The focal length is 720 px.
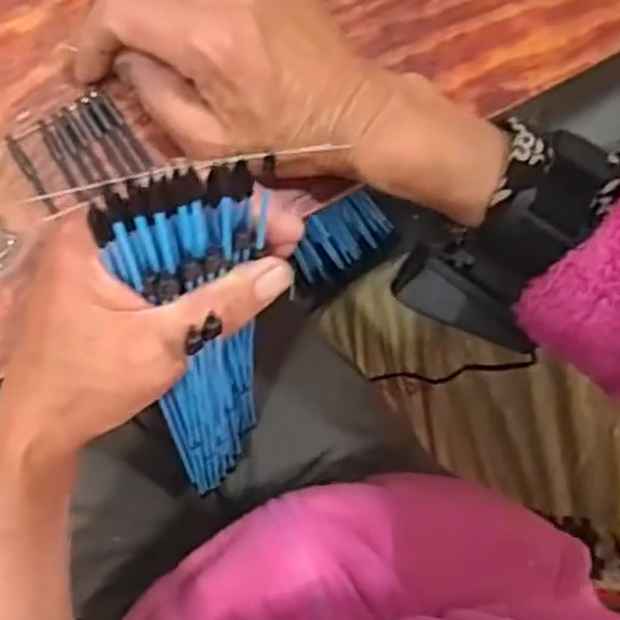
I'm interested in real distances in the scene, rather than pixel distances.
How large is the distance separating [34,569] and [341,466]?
285 mm

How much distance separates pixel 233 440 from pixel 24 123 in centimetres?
26.3

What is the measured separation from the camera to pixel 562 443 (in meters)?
0.673

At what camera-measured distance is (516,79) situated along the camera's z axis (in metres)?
0.400

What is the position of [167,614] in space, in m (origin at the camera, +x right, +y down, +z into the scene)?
(-0.082, 0.177, 0.396)

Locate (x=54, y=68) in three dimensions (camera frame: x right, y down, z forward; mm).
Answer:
(-121, -113, 329)

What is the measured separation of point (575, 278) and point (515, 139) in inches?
2.49

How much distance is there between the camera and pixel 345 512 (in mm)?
433

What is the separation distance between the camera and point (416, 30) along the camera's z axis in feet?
1.274

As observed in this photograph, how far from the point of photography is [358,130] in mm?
320

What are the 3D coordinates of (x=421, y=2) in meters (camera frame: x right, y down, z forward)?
(0.052, -0.154, 0.390)

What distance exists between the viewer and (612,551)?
63.2cm

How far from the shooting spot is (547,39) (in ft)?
1.341

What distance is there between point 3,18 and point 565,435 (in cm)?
55.5

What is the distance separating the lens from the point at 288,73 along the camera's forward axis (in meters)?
0.307

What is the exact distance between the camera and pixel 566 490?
26.97 inches
